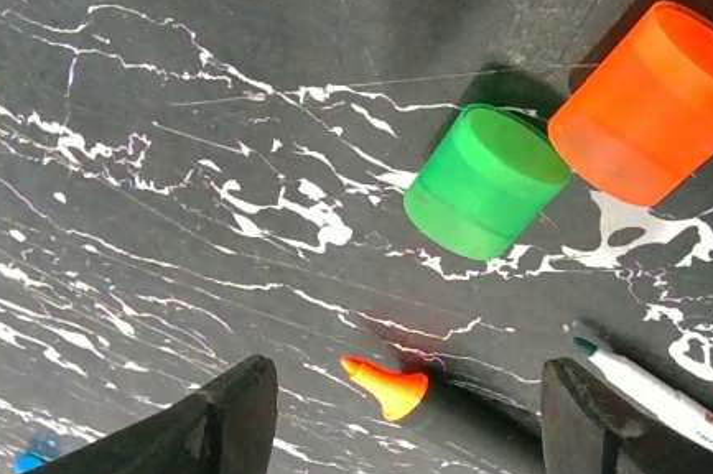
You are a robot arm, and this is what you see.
Operator: If a tracker's offset is estimated x minus true x (rightward positive), and it put the estimate on the green cap at (491, 176) when the truth was the orange cap at (675, 92), is the offset negative or positive?
Robot: Negative
Operator: Moving the center of a region of interest from the green cap at (491, 176) over to the orange cap at (675, 92), is the horizontal move to the right or left?
Robot: Right
